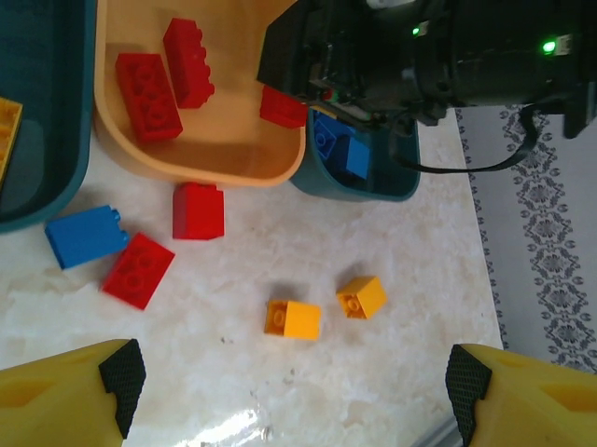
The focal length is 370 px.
Q: Determine whether the tabletop at 372,391 is positioned at a distance of less than 11 in from the camera. Reply YES or NO.
A: NO
Q: depth from camera for pixel 326,138
(in inches) Just the number.
A: 15.6
Q: Determine whether pixel 317,399 is positioned at a distance of less than 29 in from the camera. Reply YES or NO.
A: YES
Q: How far apart are the tabletop at 372,391 and pixel 317,399 in real space, point to point in inches? Just the number.
A: 3.2
